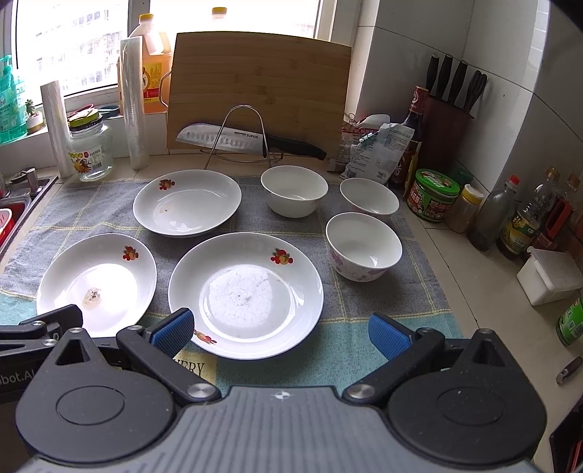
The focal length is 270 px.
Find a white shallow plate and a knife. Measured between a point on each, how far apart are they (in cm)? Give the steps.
White shallow plate: at (254, 298), depth ≈ 33.4 cm
Knife: at (233, 140), depth ≈ 49.8 cm
Offset in the image plane ≈ 28.2 cm
Depth offset = 49.8 - 33.4 = 16.4 cm
Distance = √(offset in the image plane² + depth offset²) = √(28.2² + 16.4²) = 32.6 cm
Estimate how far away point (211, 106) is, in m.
0.466
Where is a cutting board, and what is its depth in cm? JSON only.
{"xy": [294, 79], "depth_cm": 45.9}
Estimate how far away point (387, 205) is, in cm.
46.9
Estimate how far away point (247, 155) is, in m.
0.582
